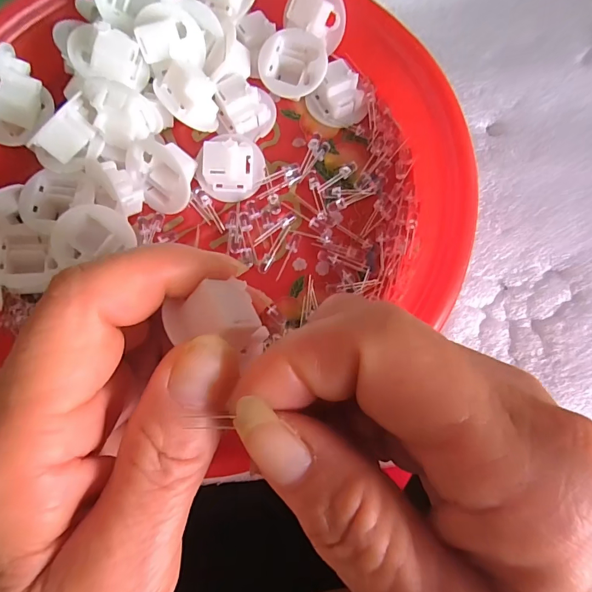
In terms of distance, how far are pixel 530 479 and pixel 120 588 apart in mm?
85

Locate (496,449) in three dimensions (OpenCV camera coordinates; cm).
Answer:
(3.4, 2.6, 6.9)

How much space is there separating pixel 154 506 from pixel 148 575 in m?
0.015

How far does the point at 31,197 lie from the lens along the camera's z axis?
17.7cm

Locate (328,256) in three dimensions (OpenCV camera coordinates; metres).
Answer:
(0.015, -0.018, 0.185)

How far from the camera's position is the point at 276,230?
18.9 centimetres

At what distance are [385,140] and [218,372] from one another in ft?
0.512

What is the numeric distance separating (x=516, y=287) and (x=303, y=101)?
14.0 cm

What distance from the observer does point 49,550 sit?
0.088 m

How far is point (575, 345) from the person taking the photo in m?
0.183

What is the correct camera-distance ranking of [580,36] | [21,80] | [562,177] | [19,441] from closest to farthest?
1. [19,441]
2. [21,80]
3. [562,177]
4. [580,36]

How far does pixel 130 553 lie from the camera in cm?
8.8

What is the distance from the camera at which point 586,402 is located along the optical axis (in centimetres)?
17.7

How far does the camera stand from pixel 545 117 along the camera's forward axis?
0.693ft

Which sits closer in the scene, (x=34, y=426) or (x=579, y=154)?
(x=34, y=426)

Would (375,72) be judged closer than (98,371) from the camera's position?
No

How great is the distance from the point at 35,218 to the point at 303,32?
5.99 inches

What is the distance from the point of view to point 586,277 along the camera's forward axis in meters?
0.191

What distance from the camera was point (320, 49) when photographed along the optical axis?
7.62 inches

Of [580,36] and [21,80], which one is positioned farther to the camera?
[580,36]

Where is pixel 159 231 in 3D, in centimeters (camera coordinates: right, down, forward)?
(-6.4, -3.0, 18.9)

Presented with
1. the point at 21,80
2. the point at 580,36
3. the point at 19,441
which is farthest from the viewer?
the point at 580,36

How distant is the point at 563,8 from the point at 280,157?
0.184m
